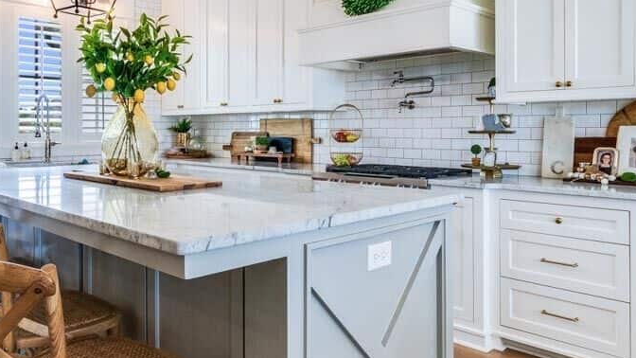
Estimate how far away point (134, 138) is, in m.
2.393
